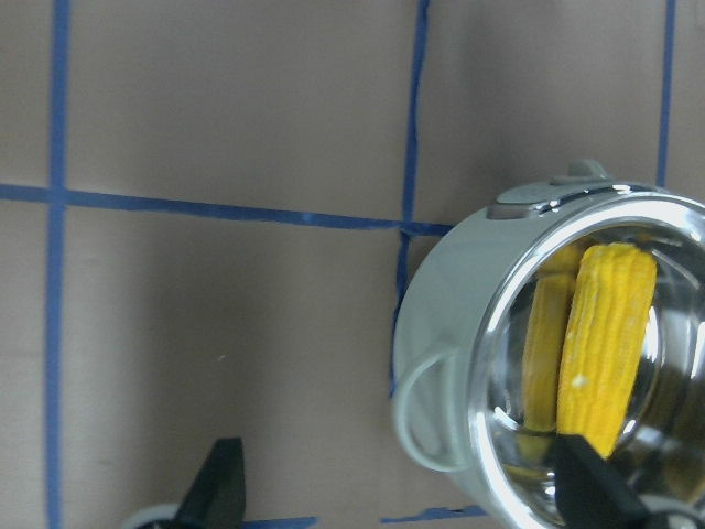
**What's the range from the camera to pixel [22, 431]? Tell me briefly.**
Estimated at 34.4 centimetres.

**How far away does pixel [513, 203] sit from the point where this was shot? Tell me briefly.**
Maybe 33.5 centimetres.

**Work out how far pixel [292, 214] is from the camera's viewpoint. Tell me briefly.**
The depth is 38.0 centimetres.

**Tell me by how much pixel [41, 345] is farther from the camera than pixel [196, 511]. Tell me briefly.**
Close to 23.2 centimetres.

**Report the depth value at pixel [182, 155]. Tell me briefly.**
The camera is 35.7 centimetres from pixel [182, 155].

**So how far away from us is pixel [333, 330] in this picture? Tell me briefly.**
About 39.5 centimetres.

